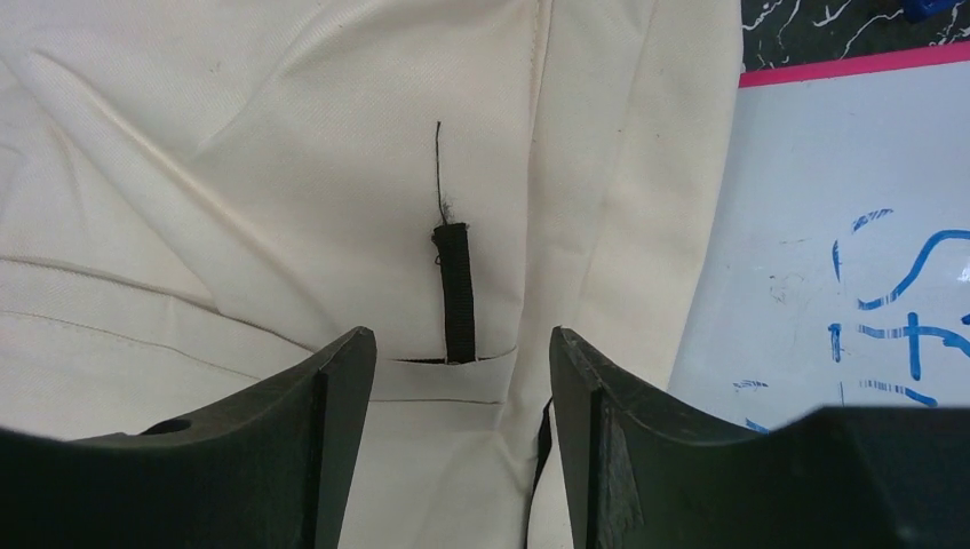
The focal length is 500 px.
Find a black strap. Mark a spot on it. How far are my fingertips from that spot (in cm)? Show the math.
Where the fingertips would meet: at (459, 338), depth ≈ 14.9 cm
Black strap: at (450, 239), depth ≈ 17.3 cm
Forward = object depth − fingertip depth = 17.3 − 14.9 = 2.4 cm
Right of the fingertips ≈ -0.5 cm
Down from the fingertips ≈ -3.1 cm
Distance = √(forward² + right² + down²) = √(2.4² + (-0.5)² + (-3.1)²) = 4.0 cm
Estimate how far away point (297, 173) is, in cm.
16.4
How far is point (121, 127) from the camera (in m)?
0.168
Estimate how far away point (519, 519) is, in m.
0.217
